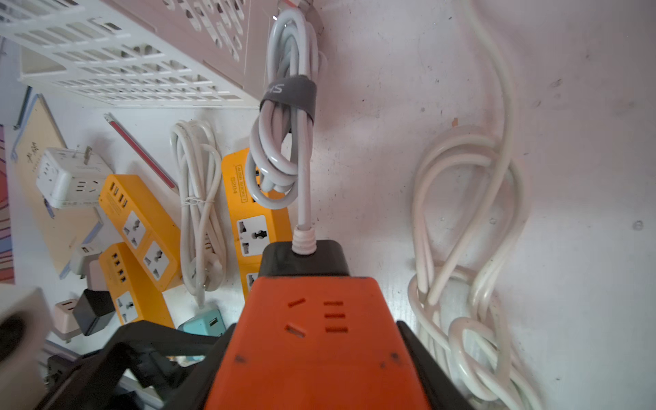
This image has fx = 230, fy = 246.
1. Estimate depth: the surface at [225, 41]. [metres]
around 0.176 metres
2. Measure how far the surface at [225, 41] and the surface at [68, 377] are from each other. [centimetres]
around 24.1 centimetres
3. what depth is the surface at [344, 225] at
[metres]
around 0.215 metres
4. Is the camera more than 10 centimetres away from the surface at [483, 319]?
yes
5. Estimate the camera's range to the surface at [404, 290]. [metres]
around 0.200 metres
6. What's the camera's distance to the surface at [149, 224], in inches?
around 10.8 inches
